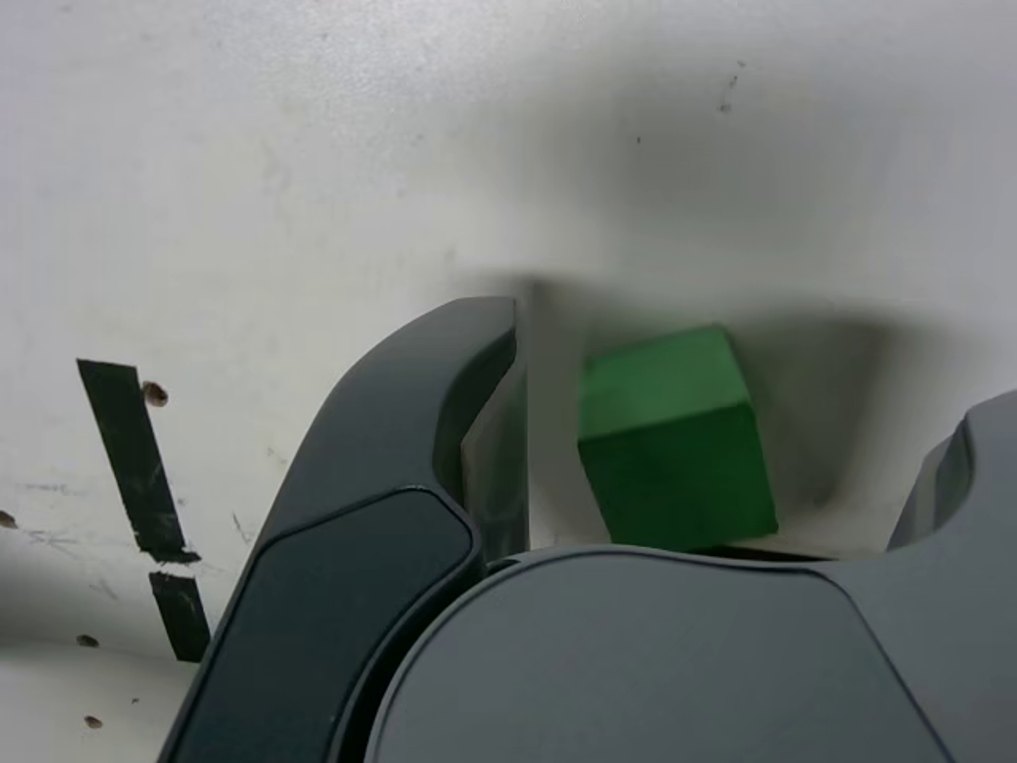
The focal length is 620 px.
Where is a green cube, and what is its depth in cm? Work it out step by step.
Position in the image: (669, 437)
Opposite edges: (584, 465), (756, 426)
Apparent size = √((756 − 584)² + (465 − 426)²) = 176 px
Physical size ≈ 3.8 cm
Distance from the camera = focal length × physical size / apparent size = 620 × 3.8 / 176 = 13.4 cm
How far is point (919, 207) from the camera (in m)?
0.14
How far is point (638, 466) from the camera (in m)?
0.14
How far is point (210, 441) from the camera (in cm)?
20.0
